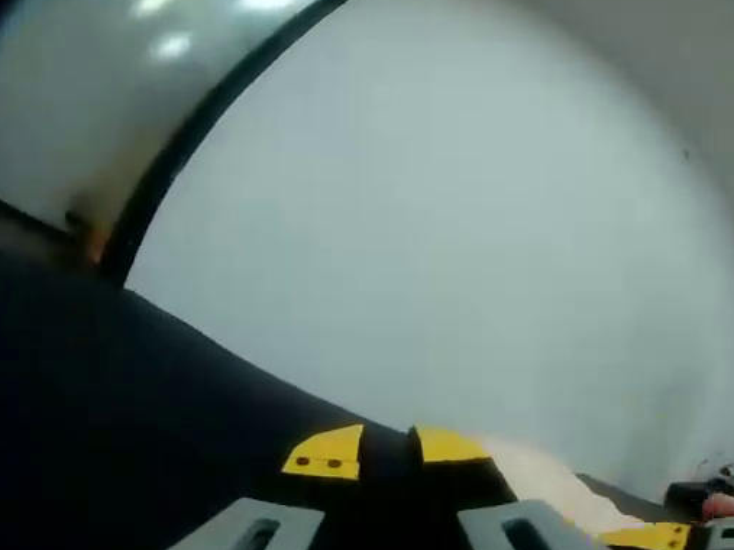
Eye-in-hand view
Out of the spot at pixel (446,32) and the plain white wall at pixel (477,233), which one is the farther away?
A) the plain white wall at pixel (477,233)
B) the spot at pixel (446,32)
B
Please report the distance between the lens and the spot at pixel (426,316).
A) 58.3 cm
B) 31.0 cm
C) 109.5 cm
A
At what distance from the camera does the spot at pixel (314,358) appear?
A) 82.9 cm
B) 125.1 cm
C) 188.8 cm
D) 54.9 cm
D
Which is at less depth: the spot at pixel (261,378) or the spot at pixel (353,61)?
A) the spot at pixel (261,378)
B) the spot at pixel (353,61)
A
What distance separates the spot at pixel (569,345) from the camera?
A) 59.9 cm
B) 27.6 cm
A
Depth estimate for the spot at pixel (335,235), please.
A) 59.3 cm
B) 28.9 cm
A
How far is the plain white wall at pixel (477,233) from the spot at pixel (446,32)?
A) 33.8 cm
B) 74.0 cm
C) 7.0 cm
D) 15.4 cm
B
